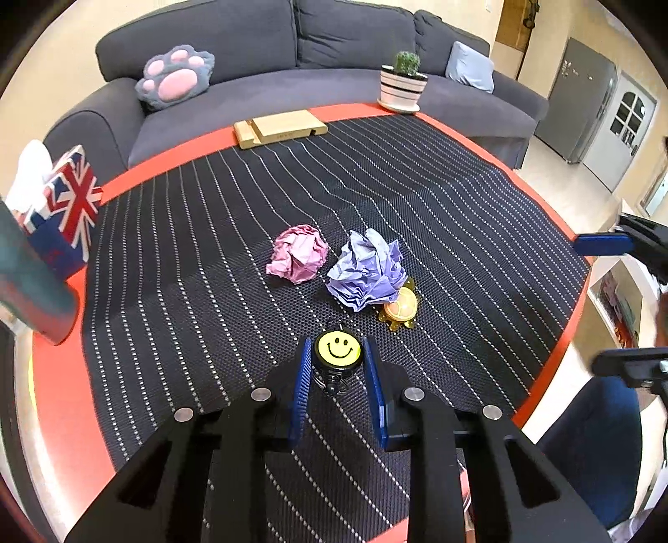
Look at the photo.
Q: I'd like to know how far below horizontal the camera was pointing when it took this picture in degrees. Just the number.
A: 55
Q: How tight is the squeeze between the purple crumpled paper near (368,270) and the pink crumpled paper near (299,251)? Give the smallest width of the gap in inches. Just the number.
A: 0.4
